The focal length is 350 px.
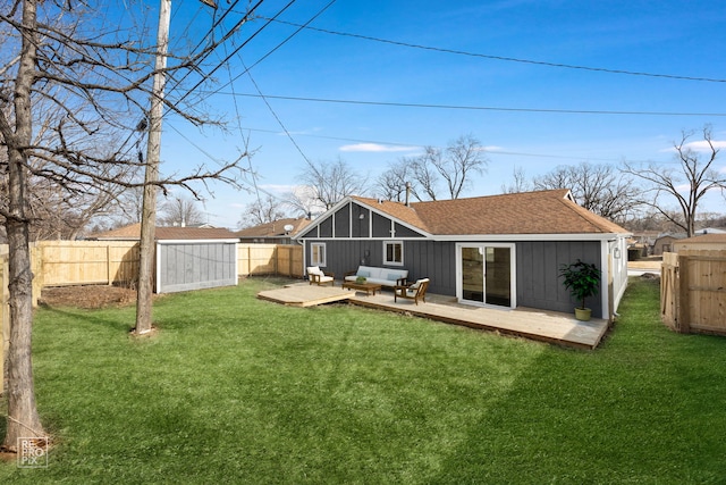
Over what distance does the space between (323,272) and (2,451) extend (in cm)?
1255

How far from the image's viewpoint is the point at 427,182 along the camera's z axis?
139 ft

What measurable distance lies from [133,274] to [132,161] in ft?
44.4

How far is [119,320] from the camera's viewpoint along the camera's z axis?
8.78 metres

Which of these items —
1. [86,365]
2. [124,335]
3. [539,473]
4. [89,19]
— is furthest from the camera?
[124,335]

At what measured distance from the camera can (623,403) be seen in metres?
4.55

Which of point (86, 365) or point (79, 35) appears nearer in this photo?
point (79, 35)

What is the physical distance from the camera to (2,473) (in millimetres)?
3264

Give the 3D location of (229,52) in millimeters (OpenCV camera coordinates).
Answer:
(-1691, -2403, 4402)

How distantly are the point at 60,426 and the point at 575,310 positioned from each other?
33.0 feet

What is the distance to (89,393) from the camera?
491cm

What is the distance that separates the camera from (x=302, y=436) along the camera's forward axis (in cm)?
389

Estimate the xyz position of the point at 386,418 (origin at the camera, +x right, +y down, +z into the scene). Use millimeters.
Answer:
(287, 2173, 4289)

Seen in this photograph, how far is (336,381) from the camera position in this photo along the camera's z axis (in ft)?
17.8

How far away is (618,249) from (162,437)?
13785mm

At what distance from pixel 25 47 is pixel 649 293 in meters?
17.8

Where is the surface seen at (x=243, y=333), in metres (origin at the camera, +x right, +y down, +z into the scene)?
(-2.71, 2.06, 7.87)

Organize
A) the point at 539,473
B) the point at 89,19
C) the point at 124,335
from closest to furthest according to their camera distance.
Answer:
the point at 539,473
the point at 89,19
the point at 124,335

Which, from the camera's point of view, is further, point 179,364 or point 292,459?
point 179,364

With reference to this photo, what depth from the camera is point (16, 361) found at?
11.7 ft

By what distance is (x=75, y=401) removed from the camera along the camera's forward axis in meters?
4.67

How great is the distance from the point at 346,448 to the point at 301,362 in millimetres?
2641

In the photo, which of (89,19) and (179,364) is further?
(179,364)
